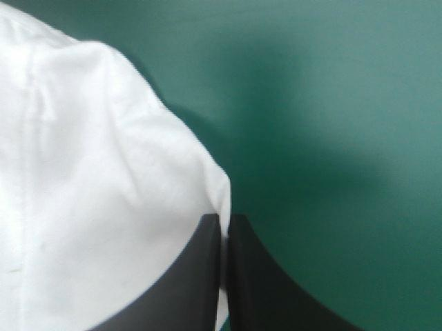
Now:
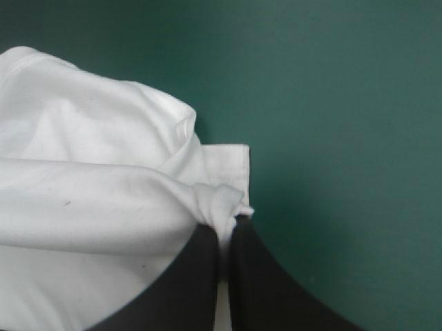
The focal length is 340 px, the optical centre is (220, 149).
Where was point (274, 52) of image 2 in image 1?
out of view
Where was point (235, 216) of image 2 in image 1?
on the gripper
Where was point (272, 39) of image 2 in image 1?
out of view
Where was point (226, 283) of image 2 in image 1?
on the gripper
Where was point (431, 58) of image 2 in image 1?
out of view
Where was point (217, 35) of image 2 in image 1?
out of view
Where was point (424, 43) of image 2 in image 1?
out of view
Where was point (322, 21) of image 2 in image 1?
out of view
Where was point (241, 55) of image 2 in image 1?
out of view
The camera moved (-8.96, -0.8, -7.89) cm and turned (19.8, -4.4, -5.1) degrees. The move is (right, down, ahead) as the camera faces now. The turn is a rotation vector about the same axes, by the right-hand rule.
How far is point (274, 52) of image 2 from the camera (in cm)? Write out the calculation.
In image 1: out of view, so can't triangulate
Estimated depth ≈ 23.3 cm
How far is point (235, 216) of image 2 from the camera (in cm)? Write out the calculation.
In image 1: it moves with the camera, so can't triangulate
Estimated depth ≈ 11.4 cm
